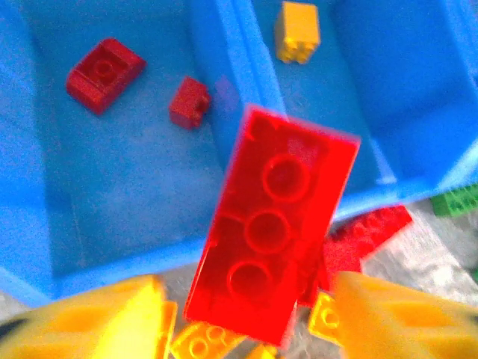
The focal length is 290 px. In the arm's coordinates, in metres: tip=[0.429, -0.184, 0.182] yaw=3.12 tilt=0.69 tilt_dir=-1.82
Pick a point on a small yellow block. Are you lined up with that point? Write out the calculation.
Small yellow block: pixel (296, 28)
Spot straight below the gripper: (246, 290)
Error right in the image ≈ 0.068 m
Error up in the image ≈ 0.206 m
Image right, in the arm's axes = (cos(yaw), sin(yaw)) = (cos(3.12), sin(3.12)) = (-1.000, 0.022)
Image up, in the arm's axes = (-sin(yaw), cos(yaw)) = (-0.022, -1.000)
Move = error right * image right + error up * image up = 0.068 * (-1.000, 0.022) + 0.206 * (-0.022, -1.000) = (-0.073, -0.205) m
Goal = tip + move = (0.429, -0.184) + (-0.073, -0.205) = (0.356, -0.389) m
Length of the move = sqrt((-0.073)^2 + (-0.205)^2) = 0.218 m
Lined up (within 0.02 m)? 0.218 >= 0.02, so no
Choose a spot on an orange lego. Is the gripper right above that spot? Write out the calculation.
Orange lego: pixel (202, 340)
Spot straight below the gripper: (246, 290)
Error right in the image ≈ -0.007 m
Error up in the image ≈ -0.055 m
Image right, in the arm's axes = (cos(yaw), sin(yaw)) = (cos(3.12), sin(3.12)) = (-1.000, 0.022)
Image up, in the arm's axes = (-sin(yaw), cos(yaw)) = (-0.022, -1.000)
Move = error right * image right + error up * image up = -0.007 * (-1.000, 0.022) + (-0.055) * (-0.022, -1.000) = (0.008, 0.055) m
Goal = tip + move = (0.429, -0.184) + (0.008, 0.055) = (0.437, -0.129) m
Length of the move = sqrt(0.008^2 + 0.055^2) = 0.056 m
Lined up (within 0.02 m)? 0.056 >= 0.02, so no
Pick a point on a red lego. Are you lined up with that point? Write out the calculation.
Red lego: pixel (103, 74)
Spot straight below the gripper: (246, 290)
Error right in the image ≈ -0.095 m
Error up in the image ≈ 0.151 m
Image right, in the arm's axes = (cos(yaw), sin(yaw)) = (cos(3.12), sin(3.12)) = (-1.000, 0.022)
Image up, in the arm's axes = (-sin(yaw), cos(yaw)) = (-0.022, -1.000)
Move = error right * image right + error up * image up = -0.095 * (-1.000, 0.022) + 0.151 * (-0.022, -1.000) = (0.092, -0.153) m
Goal = tip + move = (0.429, -0.184) + (0.092, -0.153) = (0.521, -0.337) m
Length of the move = sqrt(0.092^2 + (-0.153)^2) = 0.179 m
Lined up (within 0.02 m)? 0.179 >= 0.02, so no
